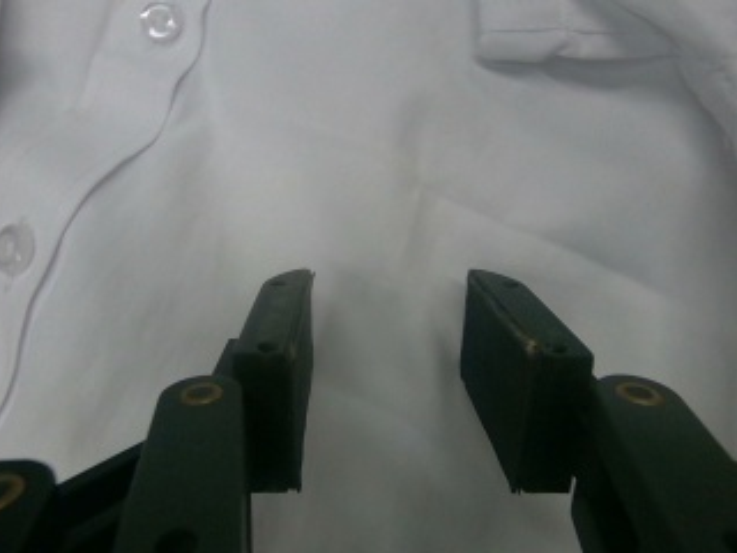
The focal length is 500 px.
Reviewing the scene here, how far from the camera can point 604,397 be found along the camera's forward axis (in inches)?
2.71

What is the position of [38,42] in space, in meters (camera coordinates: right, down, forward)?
(-0.086, -0.061, 0.126)

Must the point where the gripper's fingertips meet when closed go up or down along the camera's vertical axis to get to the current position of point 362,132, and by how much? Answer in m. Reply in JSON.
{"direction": "up", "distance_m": 0.039}

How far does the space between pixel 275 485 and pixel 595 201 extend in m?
0.080

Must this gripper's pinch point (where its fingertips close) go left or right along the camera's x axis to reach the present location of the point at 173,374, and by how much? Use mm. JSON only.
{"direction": "left", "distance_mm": 44}

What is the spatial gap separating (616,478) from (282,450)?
1.74 inches

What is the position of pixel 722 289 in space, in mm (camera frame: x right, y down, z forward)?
(67, 2, 98)

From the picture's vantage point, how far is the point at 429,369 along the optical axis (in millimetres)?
98

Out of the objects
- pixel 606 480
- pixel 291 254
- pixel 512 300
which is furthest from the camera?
pixel 291 254

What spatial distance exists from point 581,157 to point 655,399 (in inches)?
2.17

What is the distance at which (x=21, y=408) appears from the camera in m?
0.110

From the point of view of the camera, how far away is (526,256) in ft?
0.339

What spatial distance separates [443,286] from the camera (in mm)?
102

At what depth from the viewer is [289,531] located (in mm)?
93

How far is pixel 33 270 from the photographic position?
0.113 metres

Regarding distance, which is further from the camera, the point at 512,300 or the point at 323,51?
the point at 323,51

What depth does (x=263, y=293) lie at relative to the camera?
0.090 m

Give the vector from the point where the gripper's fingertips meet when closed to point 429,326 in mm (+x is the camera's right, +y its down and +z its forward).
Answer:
(9, 3, -13)

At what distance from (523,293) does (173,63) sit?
0.316 feet

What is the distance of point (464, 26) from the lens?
0.356ft

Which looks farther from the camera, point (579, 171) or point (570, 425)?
point (579, 171)

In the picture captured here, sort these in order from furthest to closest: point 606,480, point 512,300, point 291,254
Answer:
point 291,254, point 512,300, point 606,480

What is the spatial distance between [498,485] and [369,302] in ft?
0.136

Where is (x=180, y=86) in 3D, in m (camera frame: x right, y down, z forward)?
(-0.045, -0.046, 0.118)

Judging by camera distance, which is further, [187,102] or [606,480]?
[187,102]

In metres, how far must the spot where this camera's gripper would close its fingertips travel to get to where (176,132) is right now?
0.063
